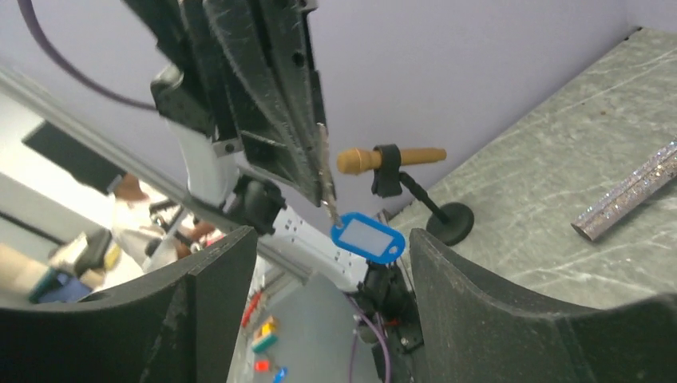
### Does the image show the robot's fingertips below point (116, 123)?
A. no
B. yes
B. yes

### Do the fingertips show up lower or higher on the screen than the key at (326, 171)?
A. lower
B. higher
A. lower

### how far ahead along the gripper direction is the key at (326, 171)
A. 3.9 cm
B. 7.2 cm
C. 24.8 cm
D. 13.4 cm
A. 3.9 cm

